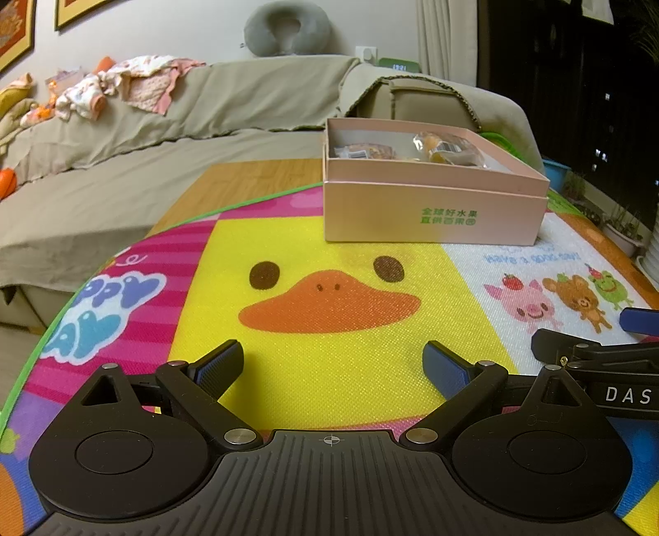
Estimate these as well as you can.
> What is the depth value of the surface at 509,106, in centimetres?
40.1 cm
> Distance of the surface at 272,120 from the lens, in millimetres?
929 mm
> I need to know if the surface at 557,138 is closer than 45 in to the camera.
Nope
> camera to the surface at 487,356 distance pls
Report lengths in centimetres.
15.1 cm
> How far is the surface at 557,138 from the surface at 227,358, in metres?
3.047 m
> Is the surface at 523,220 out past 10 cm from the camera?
Yep
